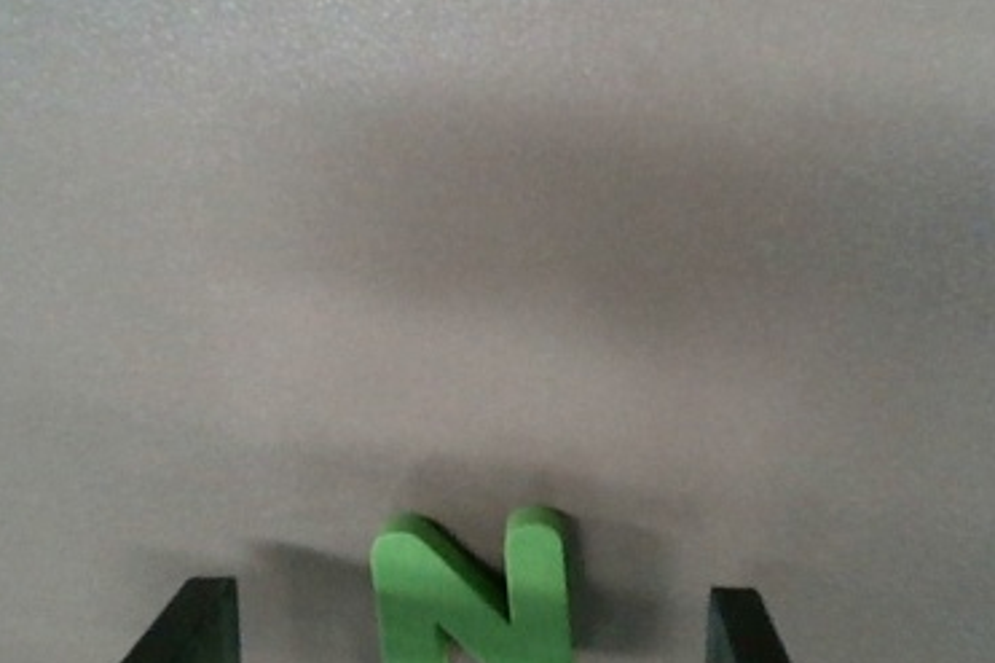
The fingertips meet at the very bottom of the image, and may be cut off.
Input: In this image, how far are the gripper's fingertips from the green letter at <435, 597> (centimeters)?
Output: 1.3 cm
